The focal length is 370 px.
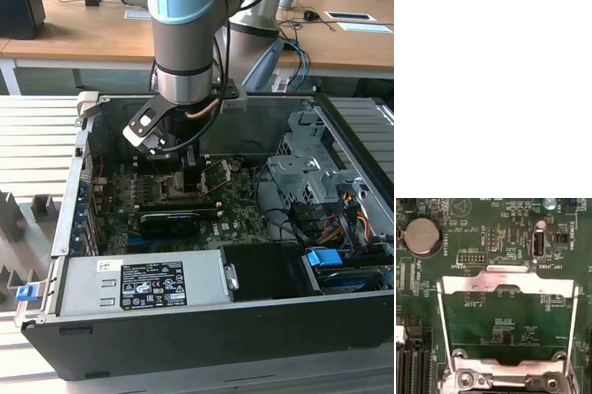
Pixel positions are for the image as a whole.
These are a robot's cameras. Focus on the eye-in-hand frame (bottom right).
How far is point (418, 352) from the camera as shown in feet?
0.657

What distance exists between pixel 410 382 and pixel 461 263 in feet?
0.233

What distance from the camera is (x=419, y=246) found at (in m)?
0.204

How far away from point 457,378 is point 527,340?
43mm

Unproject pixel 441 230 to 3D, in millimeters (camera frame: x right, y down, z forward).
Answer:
(-29, -37, 209)

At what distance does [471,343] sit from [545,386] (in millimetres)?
47

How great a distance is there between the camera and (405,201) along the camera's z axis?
7.88 inches

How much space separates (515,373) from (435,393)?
0.153 ft

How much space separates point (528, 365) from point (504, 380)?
1.5cm

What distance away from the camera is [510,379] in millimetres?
193

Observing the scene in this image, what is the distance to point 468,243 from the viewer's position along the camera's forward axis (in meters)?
0.208

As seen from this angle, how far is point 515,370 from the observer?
0.627 feet

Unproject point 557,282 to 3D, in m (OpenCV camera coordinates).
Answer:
(0.035, -0.008, 0.199)

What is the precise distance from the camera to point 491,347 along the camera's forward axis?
0.201 meters

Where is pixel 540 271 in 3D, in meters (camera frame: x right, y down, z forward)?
(0.026, -0.014, 0.202)

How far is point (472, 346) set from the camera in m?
0.202

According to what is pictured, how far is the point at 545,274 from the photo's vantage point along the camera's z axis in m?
0.202

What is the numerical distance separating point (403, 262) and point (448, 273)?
26 millimetres
